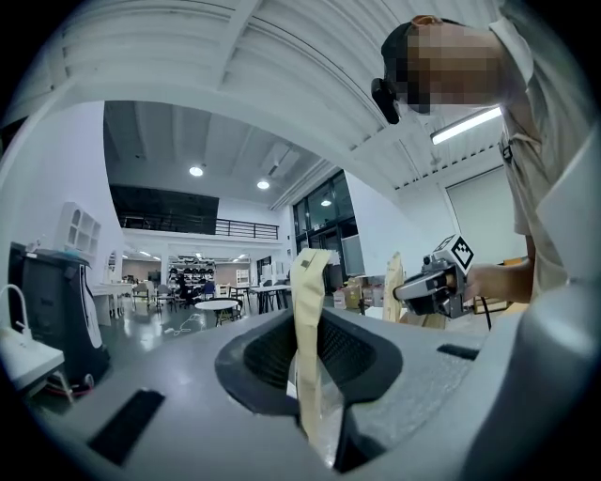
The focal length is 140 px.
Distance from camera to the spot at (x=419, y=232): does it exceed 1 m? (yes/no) Yes
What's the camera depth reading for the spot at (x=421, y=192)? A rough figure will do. It's about 2.6 m away.
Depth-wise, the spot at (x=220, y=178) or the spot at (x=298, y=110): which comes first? The spot at (x=298, y=110) is nearer.
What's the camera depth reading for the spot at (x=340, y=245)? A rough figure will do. I'd say 4.9 m.
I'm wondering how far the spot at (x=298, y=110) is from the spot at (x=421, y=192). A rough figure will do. Around 3.2 m, point to point.
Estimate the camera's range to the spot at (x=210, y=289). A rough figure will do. 5.0 m or so.
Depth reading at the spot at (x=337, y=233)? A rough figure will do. It's about 4.9 m away.
